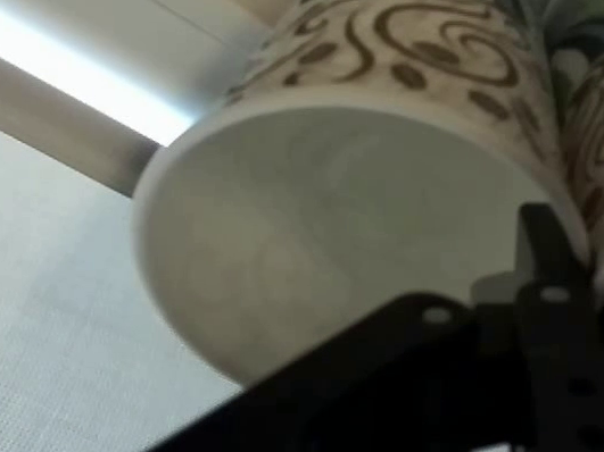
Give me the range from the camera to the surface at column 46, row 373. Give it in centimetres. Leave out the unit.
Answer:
33.8
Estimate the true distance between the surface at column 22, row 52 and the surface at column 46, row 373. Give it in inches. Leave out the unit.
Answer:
6.7
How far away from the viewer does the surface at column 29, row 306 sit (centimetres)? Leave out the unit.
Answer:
34.9
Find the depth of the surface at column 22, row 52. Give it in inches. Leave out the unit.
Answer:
16.7
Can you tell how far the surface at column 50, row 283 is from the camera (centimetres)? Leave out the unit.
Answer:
36.0
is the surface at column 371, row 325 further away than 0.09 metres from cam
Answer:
Yes.
